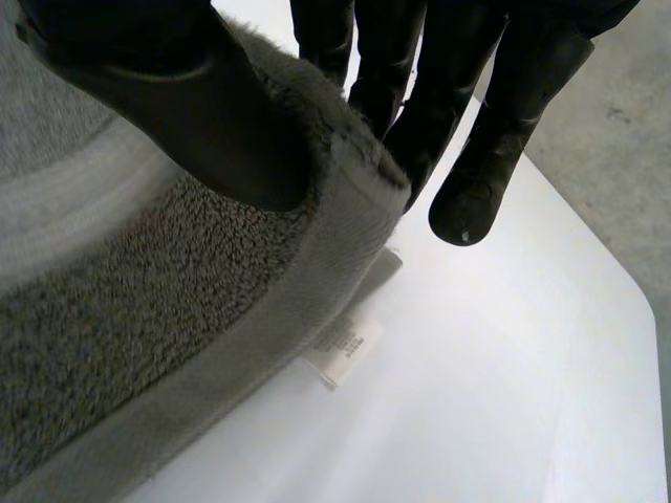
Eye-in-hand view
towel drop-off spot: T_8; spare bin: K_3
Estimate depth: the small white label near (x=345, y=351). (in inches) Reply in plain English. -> About 8.3 inches from the camera.
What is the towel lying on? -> A white table
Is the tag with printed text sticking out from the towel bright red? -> No, the tag sticking out from the towel is white.
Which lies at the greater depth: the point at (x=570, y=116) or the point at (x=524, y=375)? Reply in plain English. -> It would be the point at (x=570, y=116).
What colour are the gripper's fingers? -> Black
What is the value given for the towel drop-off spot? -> The towel drop-off spot is T_8.
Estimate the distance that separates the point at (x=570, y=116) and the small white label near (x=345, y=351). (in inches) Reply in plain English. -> Best guess: 18.8 inches.
